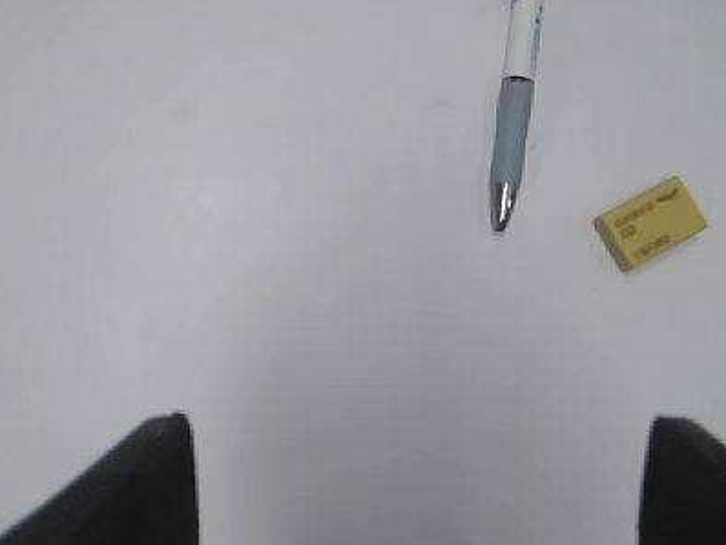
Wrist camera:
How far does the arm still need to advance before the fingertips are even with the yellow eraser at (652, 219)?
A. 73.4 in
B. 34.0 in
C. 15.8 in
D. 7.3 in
D
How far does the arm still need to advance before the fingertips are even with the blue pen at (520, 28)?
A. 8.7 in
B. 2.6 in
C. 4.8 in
A
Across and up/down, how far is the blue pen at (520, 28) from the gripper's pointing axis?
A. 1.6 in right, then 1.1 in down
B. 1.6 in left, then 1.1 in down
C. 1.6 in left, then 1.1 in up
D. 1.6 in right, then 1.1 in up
D
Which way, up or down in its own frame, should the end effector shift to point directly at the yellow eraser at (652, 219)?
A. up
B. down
B
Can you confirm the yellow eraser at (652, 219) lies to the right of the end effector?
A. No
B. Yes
B
